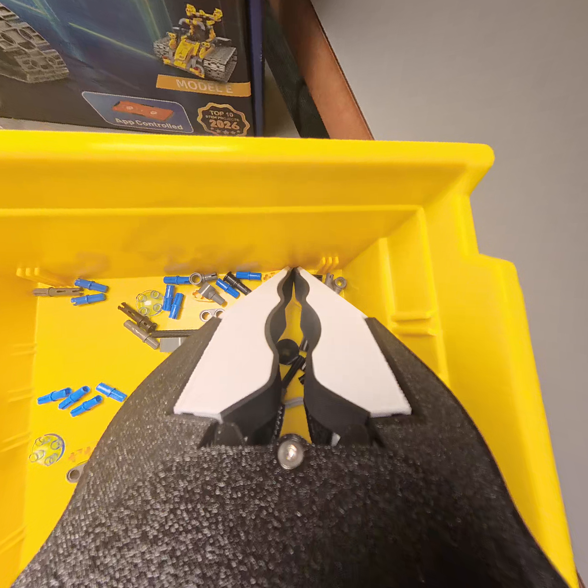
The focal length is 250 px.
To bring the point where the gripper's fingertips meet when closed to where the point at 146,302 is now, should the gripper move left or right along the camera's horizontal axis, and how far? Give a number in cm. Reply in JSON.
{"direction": "left", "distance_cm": 8.8}

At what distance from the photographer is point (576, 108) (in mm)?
130

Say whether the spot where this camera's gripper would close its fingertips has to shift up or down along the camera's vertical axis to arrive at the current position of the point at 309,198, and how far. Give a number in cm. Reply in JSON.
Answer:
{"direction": "up", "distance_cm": 1.7}

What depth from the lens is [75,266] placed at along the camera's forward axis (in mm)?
125

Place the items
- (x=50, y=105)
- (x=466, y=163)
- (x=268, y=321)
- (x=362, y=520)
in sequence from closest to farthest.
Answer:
(x=362, y=520) < (x=466, y=163) < (x=268, y=321) < (x=50, y=105)

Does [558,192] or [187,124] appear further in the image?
[187,124]

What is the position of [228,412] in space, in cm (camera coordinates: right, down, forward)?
(-1.7, 3.0, 6.3)

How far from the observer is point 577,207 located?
0.401ft

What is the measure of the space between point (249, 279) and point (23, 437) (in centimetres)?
14.6

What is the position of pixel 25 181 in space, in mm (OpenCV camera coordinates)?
(-70, -29, 64)

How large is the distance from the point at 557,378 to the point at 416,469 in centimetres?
11.0

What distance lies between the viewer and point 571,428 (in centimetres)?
10.7

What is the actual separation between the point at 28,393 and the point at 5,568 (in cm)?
8.1

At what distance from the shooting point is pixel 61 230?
0.089 meters

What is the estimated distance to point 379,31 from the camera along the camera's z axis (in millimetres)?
120

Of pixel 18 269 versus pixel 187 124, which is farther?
pixel 187 124

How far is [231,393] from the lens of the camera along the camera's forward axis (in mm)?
68

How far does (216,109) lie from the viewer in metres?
0.142

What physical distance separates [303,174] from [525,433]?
89 millimetres

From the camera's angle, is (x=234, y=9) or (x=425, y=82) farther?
(x=425, y=82)

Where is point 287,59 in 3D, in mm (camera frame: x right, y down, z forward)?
(-4, -151, 159)

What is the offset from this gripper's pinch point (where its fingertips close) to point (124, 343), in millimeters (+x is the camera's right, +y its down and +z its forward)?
(-99, 43, -9)

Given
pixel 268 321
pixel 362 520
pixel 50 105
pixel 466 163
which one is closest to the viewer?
pixel 362 520

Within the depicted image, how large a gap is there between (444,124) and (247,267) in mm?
122

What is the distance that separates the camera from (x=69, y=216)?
0.081m

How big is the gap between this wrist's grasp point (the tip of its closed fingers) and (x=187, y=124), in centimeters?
11.3

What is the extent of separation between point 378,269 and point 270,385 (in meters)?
0.075
